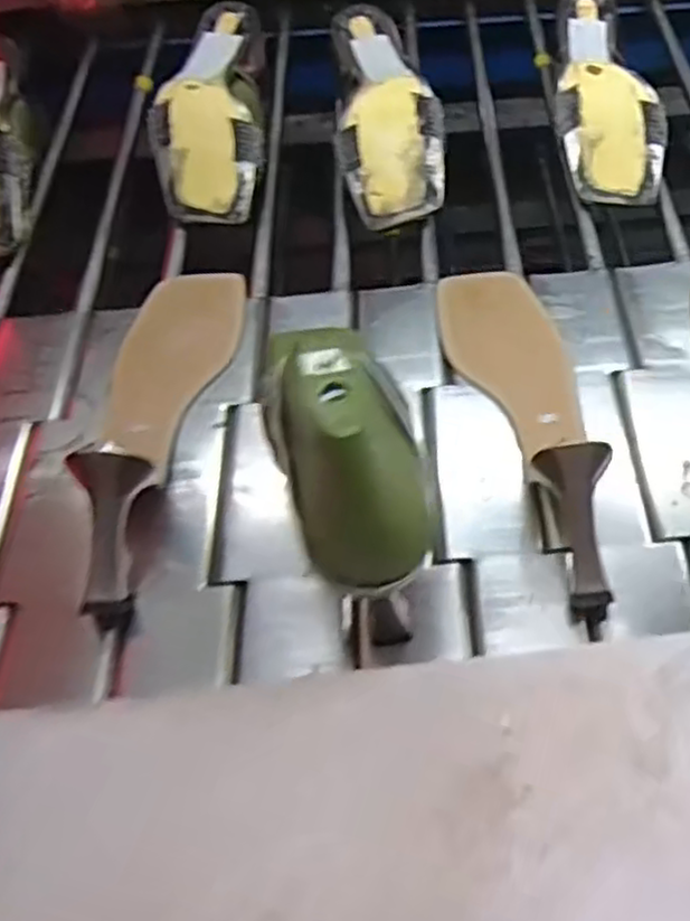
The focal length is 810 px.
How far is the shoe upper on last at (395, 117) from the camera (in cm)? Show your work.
Edges: (376, 6), (385, 231)
Actual size ≈ 18.5 cm
Size in pixels = sqrt((385 - 376)^2 + (231 - 6)^2) = 225 px
Distance from the camera = focal length * actual size / size in pixels = 810 * 18.5 / 225 = 66.6 cm
